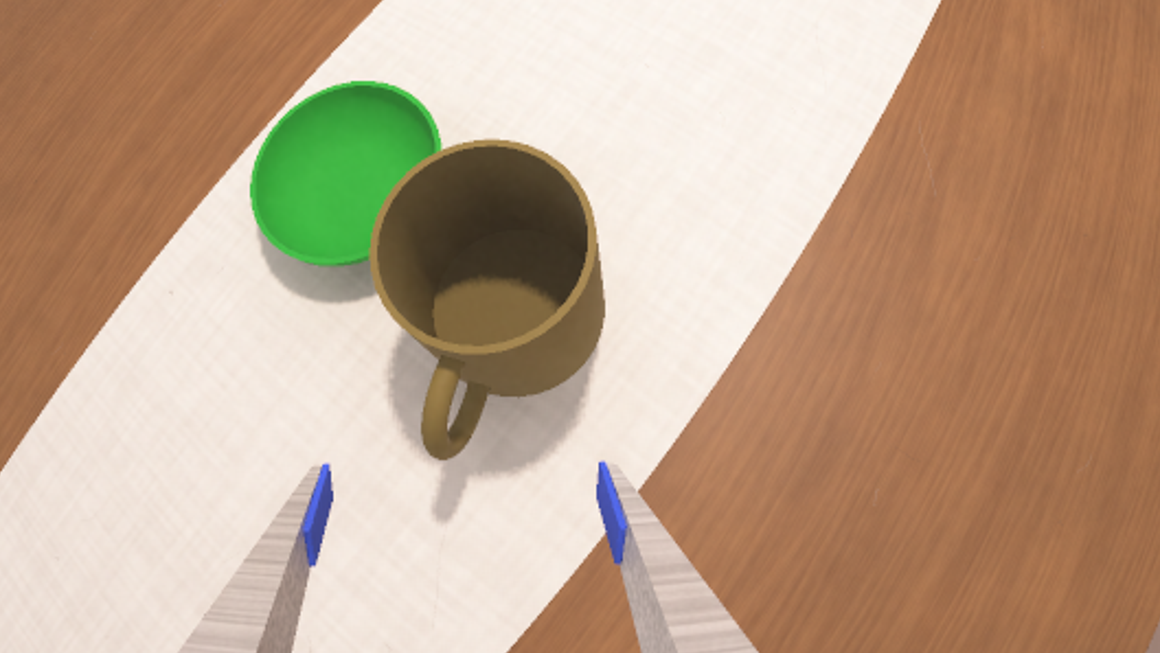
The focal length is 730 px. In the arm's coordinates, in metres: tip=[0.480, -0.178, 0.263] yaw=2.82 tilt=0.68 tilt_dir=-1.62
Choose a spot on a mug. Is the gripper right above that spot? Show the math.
Mug: at (490, 277)
Where the gripper would land, going straight down: (554, 505)
Error right in the picture ≈ -0.027 m
Error up in the picture ≈ 0.108 m
Picture right, in the arm's axes = (cos(yaw), sin(yaw)) = (cos(2.82), sin(2.82)) = (-0.949, 0.316)
Picture up, in the arm's axes = (-sin(yaw), cos(yaw)) = (-0.316, -0.949)
Move = error right × picture right + error up × picture up = -0.027 × (-0.949, 0.316) + 0.108 × (-0.316, -0.949) = (-0.009, -0.111) m
New position = tip + move = (0.480, -0.178) + (-0.009, -0.111) = (0.471, -0.289) m
Distance to move = √((-0.009)² + (-0.111)²) = 0.111 m
Lined up (within 0.02 m)? 0.111 ≥ 0.02, so no
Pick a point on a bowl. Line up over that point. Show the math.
Bowl: at (336, 169)
Where the gripper would land, going straight down: (554, 505)
Error right in the picture ≈ -0.112 m
Error up in the picture ≈ 0.177 m
Picture right, in the arm's axes = (cos(yaw), sin(yaw)) = (cos(2.82), sin(2.82)) = (-0.949, 0.316)
Picture up, in the arm's axes = (-sin(yaw), cos(yaw)) = (-0.316, -0.949)
Move = error right × picture right + error up × picture up = -0.112 × (-0.949, 0.316) + 0.177 × (-0.316, -0.949) = (0.050, -0.203) m
New position = tip + move = (0.480, -0.178) + (0.050, -0.203) = (0.530, -0.381) m
Distance to move = √(0.050² + (-0.203)²) = 0.209 m
Lined up already (within 0.02 m)? 0.209 ≥ 0.02, so no
